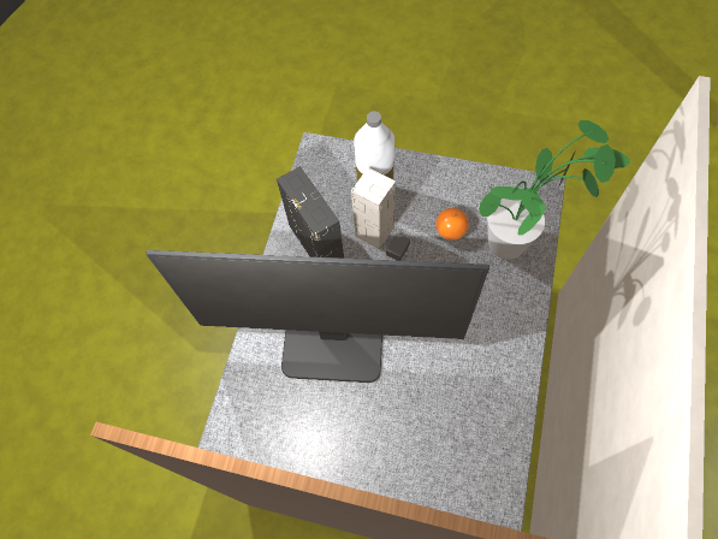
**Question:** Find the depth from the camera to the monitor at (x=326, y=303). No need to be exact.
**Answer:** 1.2 m

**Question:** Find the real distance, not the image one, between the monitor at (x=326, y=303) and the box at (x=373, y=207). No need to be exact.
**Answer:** 0.3 m

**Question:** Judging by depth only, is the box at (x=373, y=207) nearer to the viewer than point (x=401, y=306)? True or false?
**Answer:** false

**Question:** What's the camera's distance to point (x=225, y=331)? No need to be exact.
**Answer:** 2.2 m

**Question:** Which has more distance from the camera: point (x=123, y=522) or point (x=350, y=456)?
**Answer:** point (x=123, y=522)

